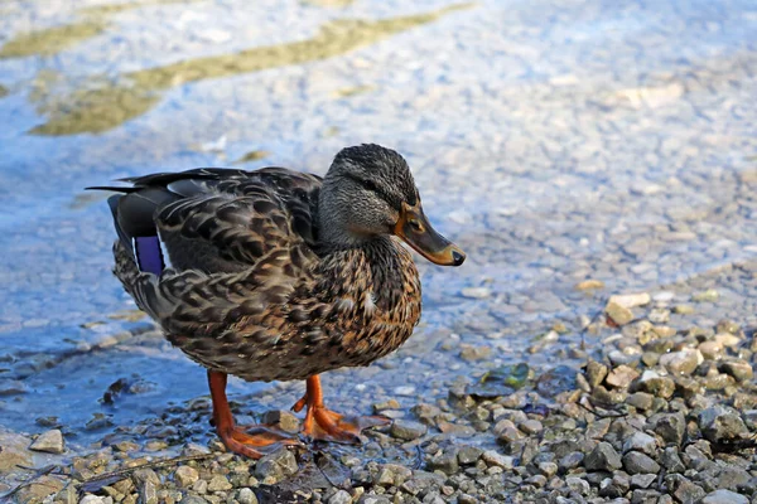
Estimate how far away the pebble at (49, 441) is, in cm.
441.8
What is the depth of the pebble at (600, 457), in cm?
407.4
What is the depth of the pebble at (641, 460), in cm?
402.3
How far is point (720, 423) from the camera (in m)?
4.19
